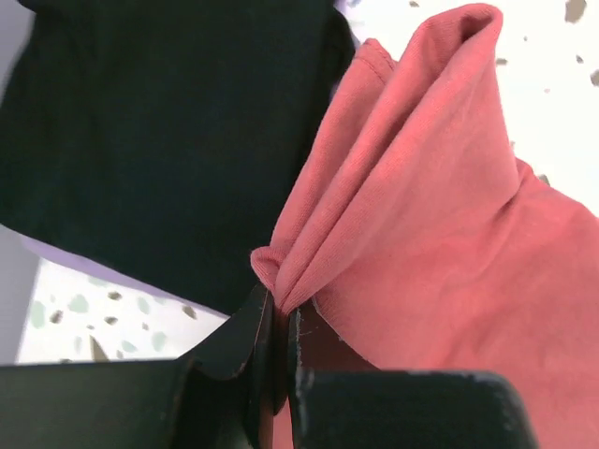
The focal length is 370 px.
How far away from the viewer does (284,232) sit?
0.413 feet

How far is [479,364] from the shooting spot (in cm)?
17.8

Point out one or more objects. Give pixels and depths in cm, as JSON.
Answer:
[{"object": "brick-red t-shirt", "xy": [440, 252], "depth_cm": 16.4}]

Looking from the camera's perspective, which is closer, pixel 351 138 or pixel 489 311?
pixel 351 138

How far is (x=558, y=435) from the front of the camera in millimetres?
185

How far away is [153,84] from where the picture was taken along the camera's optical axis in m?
0.25

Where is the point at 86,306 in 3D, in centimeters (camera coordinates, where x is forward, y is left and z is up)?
(30.9, 18.7, -6.7)

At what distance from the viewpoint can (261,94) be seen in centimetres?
22.0

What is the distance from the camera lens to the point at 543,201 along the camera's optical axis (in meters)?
0.18

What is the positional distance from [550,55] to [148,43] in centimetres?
26.5

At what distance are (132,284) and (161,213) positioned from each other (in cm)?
8.7

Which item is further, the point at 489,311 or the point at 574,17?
the point at 574,17

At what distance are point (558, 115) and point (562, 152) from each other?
2.3 centimetres

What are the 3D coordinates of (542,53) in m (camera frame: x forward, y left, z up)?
(0.231, -0.151, 0.111)

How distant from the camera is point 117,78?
25.7cm

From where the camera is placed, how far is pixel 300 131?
212mm

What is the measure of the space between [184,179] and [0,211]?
0.14 meters
